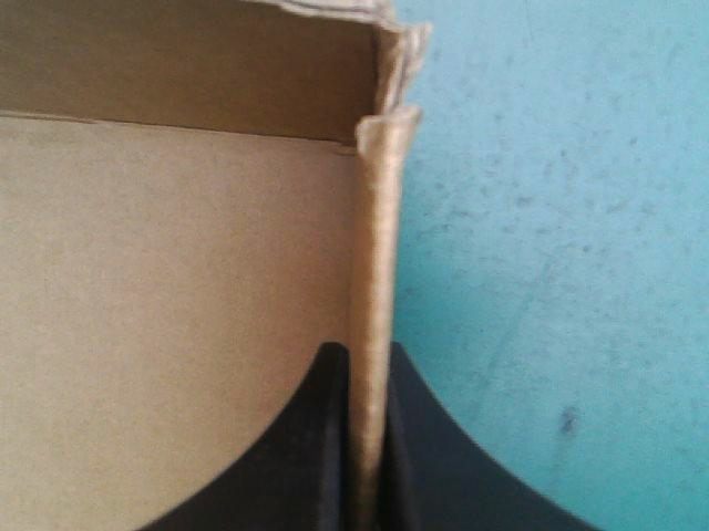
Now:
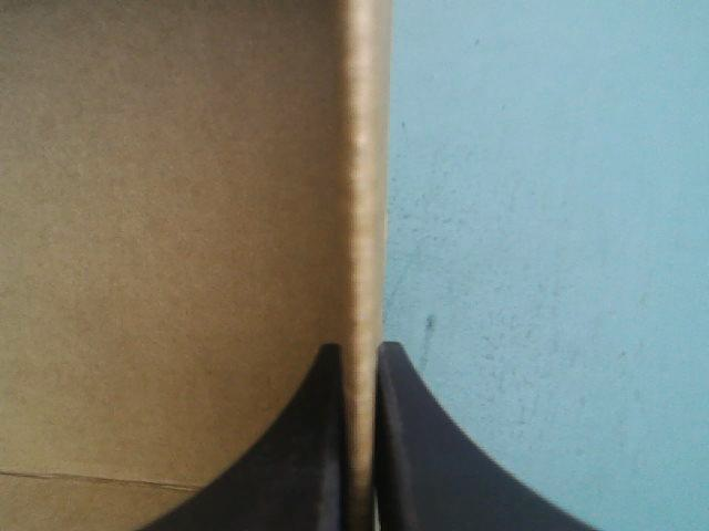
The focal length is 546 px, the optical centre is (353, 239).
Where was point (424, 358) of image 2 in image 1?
[552, 490]
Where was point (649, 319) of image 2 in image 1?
out of view
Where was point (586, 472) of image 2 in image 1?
out of view
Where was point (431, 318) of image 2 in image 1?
[571, 412]
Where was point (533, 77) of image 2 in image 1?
out of view
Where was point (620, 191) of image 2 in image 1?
out of view
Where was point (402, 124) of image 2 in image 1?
out of view
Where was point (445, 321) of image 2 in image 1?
[600, 419]
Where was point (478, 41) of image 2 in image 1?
out of view
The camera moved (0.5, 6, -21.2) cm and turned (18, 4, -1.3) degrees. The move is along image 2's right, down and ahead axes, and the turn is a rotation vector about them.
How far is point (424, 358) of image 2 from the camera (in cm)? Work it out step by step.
In image 1: (552, 490)
Lens distortion: small
Corrected for the turn = (552, 490) rotated by (-18, -4, 1.3) degrees = (541, 737)
Shift in y = 737 − 358 = 379 px
Pixels from centre = 737 − 239 = 498 px
Depth = (focal length × move down − pixels from centre × move ahead) ÷ shift = (546 × 6 − 498 × (-21.2)) ÷ 379 = (3276 − (-10557.6)) ÷ 379 = 13833.6 ÷ 379 = 36.5 cm
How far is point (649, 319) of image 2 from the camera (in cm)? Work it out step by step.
In image 1: out of view, so can't triangulate
Depth by eye ≈ 37.8 cm
